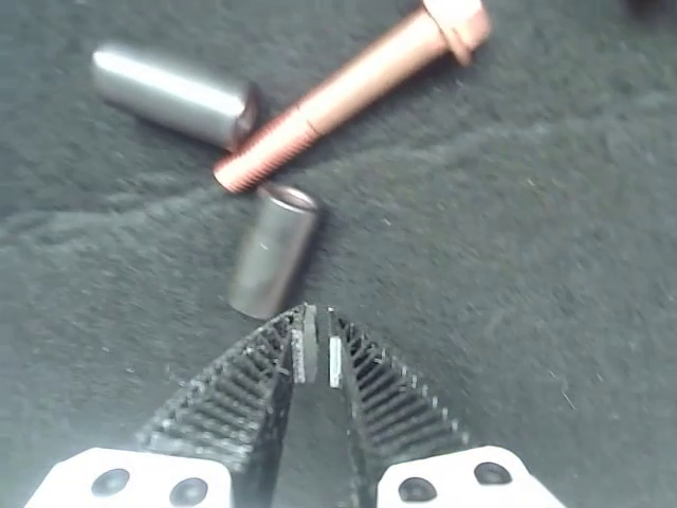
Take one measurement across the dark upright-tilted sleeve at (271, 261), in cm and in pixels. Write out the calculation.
Real size ≈ 4.3 cm
Edge pixels: (254, 318), (294, 188)
Apparent size = sqrt((294 - 254)^2 + (318 - 188)^2) = 136 px
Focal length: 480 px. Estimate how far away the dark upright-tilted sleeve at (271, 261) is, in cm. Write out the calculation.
Depth = focal length * real size / apparent size = 480 * 4.3 / 136 = 15.2 cm
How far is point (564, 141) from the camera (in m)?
0.13
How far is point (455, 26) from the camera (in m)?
0.11
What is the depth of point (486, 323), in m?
0.15
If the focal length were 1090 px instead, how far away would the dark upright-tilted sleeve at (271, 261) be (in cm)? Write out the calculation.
Depth = focal length * real size / apparent size = 1090 * 4.3 / 136 = 34.5 cm
